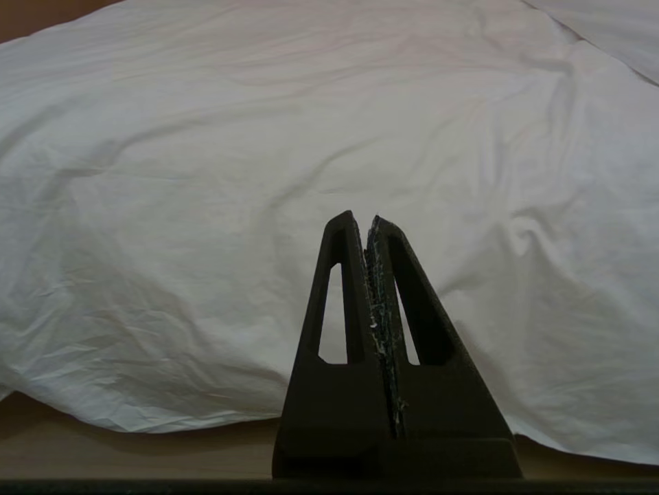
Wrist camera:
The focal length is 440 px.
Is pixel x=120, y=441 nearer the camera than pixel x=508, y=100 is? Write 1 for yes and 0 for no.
0
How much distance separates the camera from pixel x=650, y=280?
about 46.6 cm
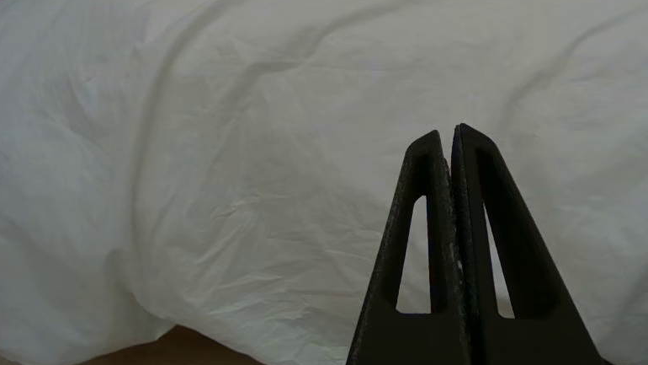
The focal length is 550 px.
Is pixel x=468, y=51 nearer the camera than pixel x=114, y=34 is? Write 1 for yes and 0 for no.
1
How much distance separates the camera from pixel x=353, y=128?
about 51.6 cm
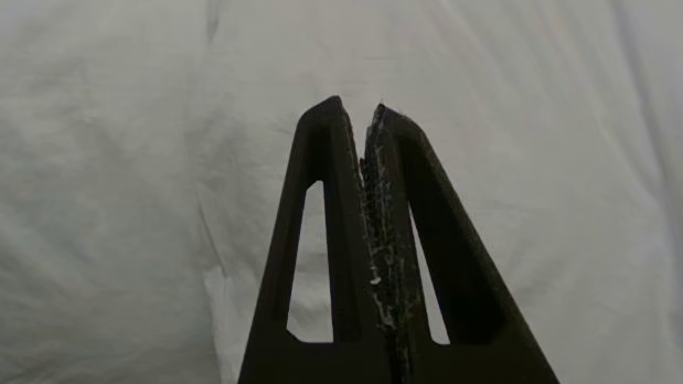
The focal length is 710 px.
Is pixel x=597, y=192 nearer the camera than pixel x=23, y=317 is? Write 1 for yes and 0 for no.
1
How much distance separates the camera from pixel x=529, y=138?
about 40.2 cm
